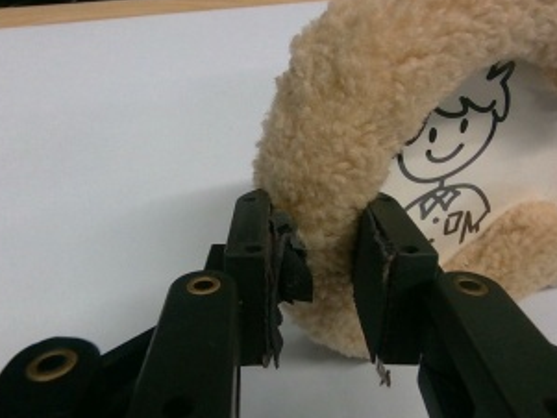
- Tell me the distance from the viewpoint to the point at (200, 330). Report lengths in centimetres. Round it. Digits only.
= 6
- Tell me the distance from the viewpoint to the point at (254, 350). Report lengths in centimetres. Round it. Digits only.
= 8
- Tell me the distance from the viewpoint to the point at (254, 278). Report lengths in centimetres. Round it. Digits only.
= 7
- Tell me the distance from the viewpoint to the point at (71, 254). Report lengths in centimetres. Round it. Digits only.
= 17
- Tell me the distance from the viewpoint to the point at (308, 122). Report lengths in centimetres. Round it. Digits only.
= 9
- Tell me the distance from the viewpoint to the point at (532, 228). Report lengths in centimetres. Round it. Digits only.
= 13
